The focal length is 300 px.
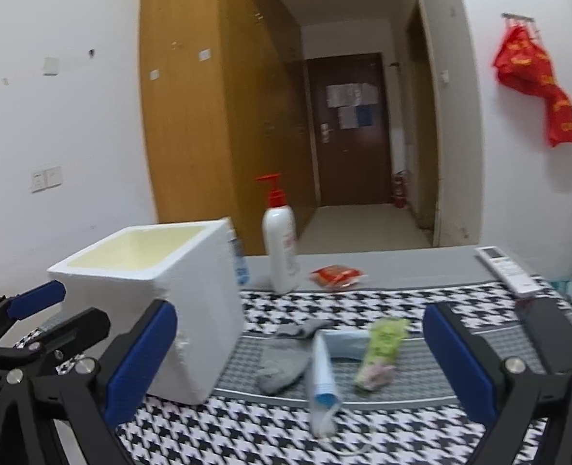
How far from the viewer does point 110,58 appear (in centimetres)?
124.0

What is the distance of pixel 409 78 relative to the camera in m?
2.517

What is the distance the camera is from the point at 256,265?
25.17 inches

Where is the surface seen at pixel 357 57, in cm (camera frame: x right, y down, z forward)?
(92.2, -229.1, 332.9)

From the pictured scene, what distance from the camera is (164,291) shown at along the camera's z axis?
9.39 inches

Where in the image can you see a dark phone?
[555, 338]

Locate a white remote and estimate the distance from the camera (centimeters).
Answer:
[507,268], 41.0 centimeters

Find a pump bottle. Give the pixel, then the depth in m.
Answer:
[280, 248], 0.479 m

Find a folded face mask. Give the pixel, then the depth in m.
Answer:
[323, 376], 0.258 m

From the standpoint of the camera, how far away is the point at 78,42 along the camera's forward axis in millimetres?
996

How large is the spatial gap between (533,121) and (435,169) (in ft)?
5.172

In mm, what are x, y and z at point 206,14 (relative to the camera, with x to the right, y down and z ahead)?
(-467, -1208, 1287)

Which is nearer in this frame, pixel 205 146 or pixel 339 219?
pixel 205 146

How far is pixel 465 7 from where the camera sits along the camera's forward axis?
2.892ft

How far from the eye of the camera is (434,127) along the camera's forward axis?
2.393 metres

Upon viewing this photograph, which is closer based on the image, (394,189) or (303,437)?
(303,437)

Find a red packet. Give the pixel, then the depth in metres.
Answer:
(336, 276), 0.495 metres

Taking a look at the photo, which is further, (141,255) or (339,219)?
(339,219)

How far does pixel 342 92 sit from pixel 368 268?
11.777 ft

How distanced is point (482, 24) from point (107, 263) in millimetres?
1615

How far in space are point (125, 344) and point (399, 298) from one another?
42.9 centimetres

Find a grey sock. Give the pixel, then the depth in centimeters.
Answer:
[282, 359], 32.1 centimeters

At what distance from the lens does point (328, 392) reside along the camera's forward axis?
0.241 meters
